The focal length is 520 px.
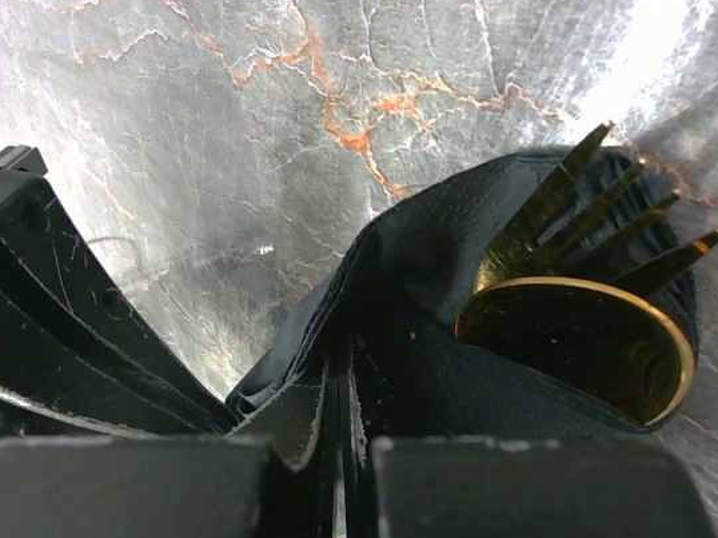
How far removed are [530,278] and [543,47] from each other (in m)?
0.04

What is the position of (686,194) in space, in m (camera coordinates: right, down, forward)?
(0.049, -0.011, 0.079)

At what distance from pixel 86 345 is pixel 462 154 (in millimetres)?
110

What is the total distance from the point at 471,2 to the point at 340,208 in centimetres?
6.0

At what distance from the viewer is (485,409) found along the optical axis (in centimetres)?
10.3

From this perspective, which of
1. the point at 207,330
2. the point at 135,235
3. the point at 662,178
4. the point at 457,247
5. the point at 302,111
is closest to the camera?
the point at 662,178

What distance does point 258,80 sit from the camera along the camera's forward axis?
14.5cm

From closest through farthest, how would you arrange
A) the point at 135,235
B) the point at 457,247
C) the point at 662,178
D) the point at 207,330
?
the point at 662,178, the point at 457,247, the point at 207,330, the point at 135,235

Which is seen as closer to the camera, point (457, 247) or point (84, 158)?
point (457, 247)

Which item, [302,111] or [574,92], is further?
[302,111]

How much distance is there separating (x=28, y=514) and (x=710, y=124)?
0.291 feet

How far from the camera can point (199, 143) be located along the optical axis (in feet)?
0.59

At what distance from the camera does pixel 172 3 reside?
0.536ft

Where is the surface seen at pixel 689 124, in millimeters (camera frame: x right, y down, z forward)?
(48, -21, 75)

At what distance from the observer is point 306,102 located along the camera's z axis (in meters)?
0.13

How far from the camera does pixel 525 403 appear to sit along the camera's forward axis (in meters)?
0.10

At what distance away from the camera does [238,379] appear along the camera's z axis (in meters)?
0.23

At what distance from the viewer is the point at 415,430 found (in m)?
0.08

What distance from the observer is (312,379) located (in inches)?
4.13

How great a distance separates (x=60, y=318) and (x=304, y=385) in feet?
0.25

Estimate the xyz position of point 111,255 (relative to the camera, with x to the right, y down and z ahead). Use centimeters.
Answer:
(-14.5, -0.8, 30.2)

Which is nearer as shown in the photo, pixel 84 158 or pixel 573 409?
pixel 573 409

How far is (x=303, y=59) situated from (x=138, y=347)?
0.09 metres
